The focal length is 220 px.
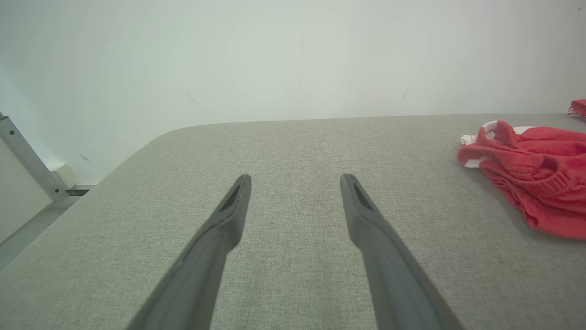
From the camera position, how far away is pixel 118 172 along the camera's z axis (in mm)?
368

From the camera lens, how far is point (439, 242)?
0.658 feet

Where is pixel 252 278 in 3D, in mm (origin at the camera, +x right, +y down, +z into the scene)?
(-36, 90, 191)

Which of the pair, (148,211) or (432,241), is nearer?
(432,241)

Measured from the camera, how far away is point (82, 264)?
0.705ft

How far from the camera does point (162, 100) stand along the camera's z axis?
2.150ft

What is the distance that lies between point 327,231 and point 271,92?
513mm

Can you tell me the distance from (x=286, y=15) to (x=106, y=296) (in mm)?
622

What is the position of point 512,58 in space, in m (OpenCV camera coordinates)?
(0.572, -0.304, 0.549)

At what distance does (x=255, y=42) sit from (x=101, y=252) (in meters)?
0.553

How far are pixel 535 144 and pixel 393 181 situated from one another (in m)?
0.157

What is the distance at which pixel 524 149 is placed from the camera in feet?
0.751

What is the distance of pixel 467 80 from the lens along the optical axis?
0.587 metres

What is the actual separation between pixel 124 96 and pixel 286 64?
499mm

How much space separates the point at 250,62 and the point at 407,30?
1.328ft

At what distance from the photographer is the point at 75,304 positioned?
7.18 inches

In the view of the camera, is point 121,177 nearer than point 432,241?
No

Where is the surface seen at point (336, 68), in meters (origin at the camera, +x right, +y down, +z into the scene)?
(0.115, -0.283, 0.591)

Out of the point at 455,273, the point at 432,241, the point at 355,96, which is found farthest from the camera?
the point at 355,96

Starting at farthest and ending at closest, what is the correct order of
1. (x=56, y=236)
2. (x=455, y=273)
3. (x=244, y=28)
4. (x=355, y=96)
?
(x=355, y=96)
(x=244, y=28)
(x=56, y=236)
(x=455, y=273)

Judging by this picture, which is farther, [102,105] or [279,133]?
[102,105]

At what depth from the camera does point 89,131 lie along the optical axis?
2.359 feet

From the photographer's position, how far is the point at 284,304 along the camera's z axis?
0.569 feet
